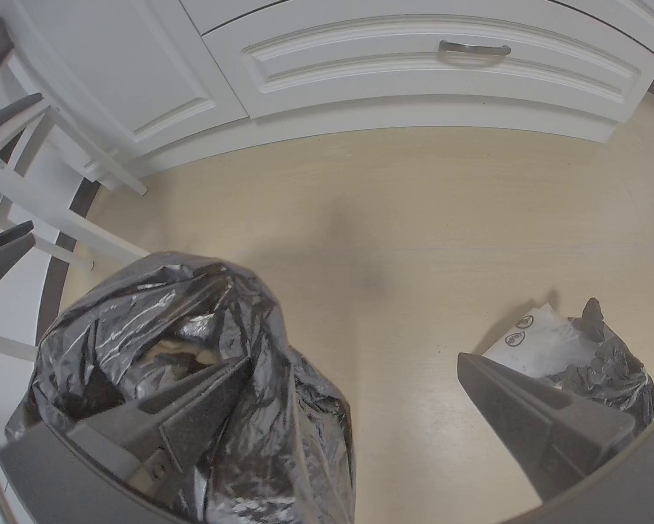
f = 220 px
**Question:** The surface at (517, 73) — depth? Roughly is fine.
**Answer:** About 20 centimetres

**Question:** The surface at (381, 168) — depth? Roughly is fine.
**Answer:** About 36 centimetres

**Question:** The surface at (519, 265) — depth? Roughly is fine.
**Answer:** About 25 centimetres

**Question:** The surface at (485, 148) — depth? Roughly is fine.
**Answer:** About 32 centimetres

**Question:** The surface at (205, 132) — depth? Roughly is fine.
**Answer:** About 43 centimetres

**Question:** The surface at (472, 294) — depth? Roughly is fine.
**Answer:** About 26 centimetres

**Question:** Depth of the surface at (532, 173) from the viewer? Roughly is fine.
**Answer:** About 28 centimetres

